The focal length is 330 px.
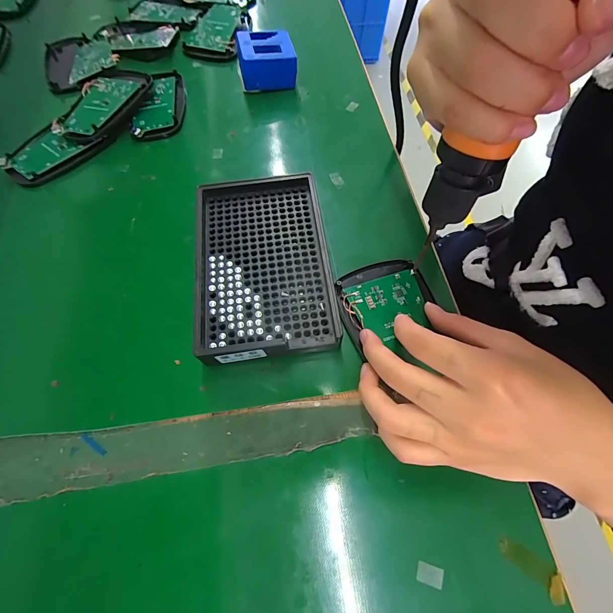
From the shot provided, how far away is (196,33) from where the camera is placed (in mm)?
369

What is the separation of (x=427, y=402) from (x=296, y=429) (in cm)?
7.7

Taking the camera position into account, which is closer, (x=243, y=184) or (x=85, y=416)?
(x=85, y=416)

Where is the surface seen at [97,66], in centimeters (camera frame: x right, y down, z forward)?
(-21.7, -25.0, 33.9)

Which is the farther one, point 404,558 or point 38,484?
point 38,484

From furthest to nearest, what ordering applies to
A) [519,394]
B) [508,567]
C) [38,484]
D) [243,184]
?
[243,184]
[38,484]
[508,567]
[519,394]

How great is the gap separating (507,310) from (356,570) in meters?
0.227

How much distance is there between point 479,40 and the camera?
0.113 meters

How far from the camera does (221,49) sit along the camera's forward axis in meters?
0.360

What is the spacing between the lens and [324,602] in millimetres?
160

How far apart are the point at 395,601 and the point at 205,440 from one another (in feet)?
0.415

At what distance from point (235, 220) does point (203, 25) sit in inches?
11.37

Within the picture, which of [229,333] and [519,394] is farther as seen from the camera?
[229,333]

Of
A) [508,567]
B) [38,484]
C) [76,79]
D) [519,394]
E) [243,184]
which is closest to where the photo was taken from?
[519,394]

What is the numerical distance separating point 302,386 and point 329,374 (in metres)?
0.019

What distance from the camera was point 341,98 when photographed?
324mm

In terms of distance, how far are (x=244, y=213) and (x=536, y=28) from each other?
0.189 meters

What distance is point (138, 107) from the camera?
12.37 inches

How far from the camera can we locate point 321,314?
0.211 m

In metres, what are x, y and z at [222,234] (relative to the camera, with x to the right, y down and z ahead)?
(-0.062, -0.054, 0.241)

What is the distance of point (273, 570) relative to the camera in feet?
0.542

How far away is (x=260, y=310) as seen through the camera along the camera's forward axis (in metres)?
0.214

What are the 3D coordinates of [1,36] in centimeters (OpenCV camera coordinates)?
(-36.1, -31.9, 38.5)
